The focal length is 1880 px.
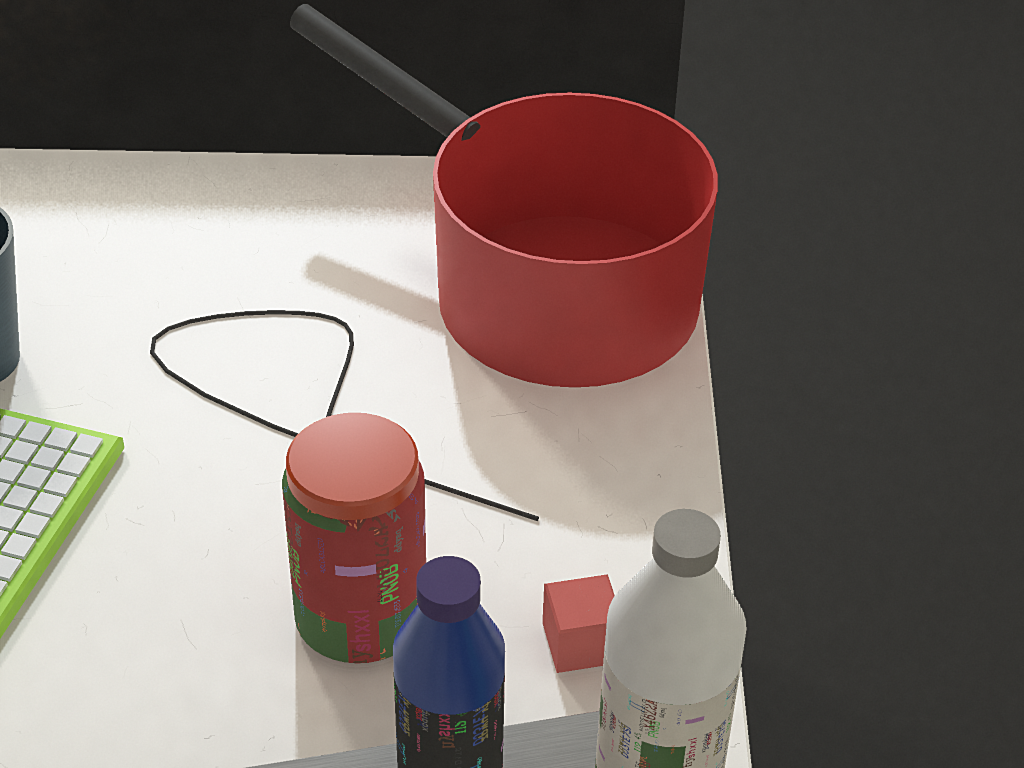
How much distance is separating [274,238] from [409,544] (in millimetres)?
429

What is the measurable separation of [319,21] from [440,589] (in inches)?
26.12

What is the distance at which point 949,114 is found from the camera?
3025mm

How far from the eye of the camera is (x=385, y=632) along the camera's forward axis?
112.6 centimetres

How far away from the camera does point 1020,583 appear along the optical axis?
2297 mm

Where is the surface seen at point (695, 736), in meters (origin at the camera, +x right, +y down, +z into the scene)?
(0.087, 0.168, 0.896)

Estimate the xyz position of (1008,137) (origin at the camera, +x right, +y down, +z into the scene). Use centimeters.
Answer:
(78.6, -39.0, 298.1)

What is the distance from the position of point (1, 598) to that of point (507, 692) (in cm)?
31.8

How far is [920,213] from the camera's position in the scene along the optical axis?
2.833 m

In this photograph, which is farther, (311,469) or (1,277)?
(1,277)

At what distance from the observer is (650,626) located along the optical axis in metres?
0.861

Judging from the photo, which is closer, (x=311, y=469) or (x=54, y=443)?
(x=311, y=469)

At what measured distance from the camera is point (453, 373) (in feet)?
4.392

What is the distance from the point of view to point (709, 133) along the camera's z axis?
297.5 centimetres

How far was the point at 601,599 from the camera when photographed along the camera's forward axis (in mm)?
1135

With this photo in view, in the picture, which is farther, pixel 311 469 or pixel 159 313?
pixel 159 313

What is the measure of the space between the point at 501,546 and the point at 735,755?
0.213 m
